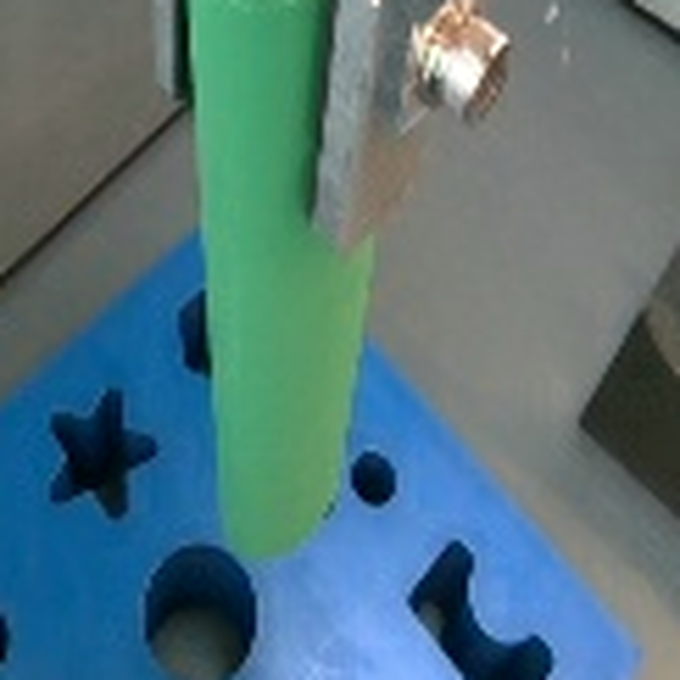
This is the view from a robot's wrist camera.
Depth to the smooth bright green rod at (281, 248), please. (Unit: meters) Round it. 0.15
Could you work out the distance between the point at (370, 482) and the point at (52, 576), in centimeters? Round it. 14
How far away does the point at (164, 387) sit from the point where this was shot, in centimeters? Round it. 37
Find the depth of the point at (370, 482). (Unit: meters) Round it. 0.38
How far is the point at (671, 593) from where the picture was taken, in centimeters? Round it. 42
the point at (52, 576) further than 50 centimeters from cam No.
